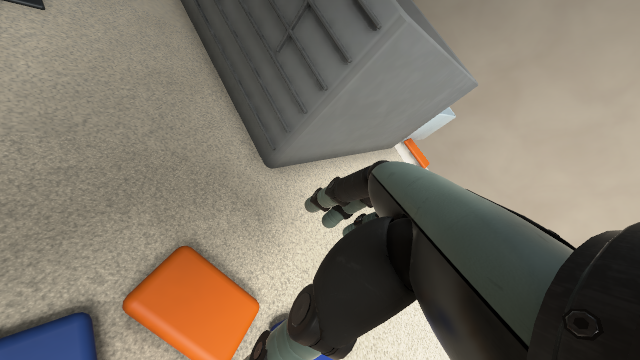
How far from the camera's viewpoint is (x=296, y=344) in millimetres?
92

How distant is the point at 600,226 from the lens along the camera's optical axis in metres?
1.456

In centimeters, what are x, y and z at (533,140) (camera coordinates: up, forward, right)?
(25.8, 158.1, 139.4)

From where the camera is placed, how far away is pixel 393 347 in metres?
0.439

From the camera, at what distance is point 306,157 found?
51.6cm

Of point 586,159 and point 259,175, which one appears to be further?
point 586,159

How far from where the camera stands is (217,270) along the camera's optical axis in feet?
0.985

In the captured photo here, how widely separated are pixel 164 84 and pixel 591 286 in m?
0.521

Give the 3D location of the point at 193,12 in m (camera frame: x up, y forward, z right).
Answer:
(0.370, 0.534, -0.279)

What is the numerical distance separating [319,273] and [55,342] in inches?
10.27

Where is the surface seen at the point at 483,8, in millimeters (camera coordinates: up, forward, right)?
(1153, 1627, 1099)

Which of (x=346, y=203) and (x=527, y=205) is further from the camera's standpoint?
(x=527, y=205)

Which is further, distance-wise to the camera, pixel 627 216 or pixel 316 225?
pixel 627 216

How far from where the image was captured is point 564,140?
149.1 cm

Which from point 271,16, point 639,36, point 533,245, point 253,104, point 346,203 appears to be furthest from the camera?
point 639,36

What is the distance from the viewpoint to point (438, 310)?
0.179 ft

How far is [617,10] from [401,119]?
1.692 meters

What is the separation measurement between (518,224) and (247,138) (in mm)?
466

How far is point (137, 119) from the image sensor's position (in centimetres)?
35.6

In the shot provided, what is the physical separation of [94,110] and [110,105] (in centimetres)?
2.2

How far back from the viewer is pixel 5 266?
214 mm

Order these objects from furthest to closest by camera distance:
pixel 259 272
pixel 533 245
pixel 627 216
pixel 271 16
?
pixel 627 216 > pixel 271 16 > pixel 259 272 > pixel 533 245

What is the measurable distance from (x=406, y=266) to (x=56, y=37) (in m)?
0.532
